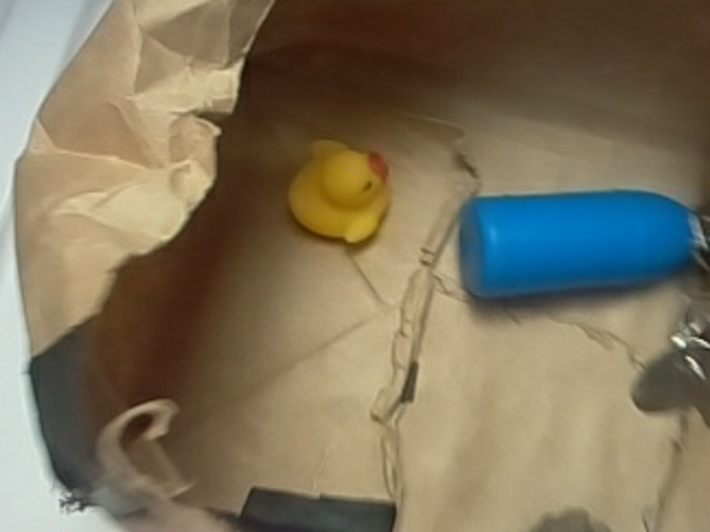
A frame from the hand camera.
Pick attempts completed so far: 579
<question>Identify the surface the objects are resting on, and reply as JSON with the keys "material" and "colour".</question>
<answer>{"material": "creased paper or card", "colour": "brown"}</answer>
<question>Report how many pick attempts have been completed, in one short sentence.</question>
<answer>579 pick attempts have been completed so far.</answer>
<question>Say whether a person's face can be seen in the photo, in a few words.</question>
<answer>No face visible</answer>
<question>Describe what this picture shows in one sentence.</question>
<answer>A yellow rubber duck with a red beak sits near a smooth blue bottle-shaped object on creased brown paper or card with torn edges.</answer>
<question>From this vantage point, how far off is the bottle at pixel 581,239, in centimetres? No need to be exact. Format: JSON</question>
<answer>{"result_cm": 23}</answer>
<question>Distance of pixel 270,454 from the lens, in centimetres? No need to be exact. Format: JSON</question>
<answer>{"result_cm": 24}</answer>
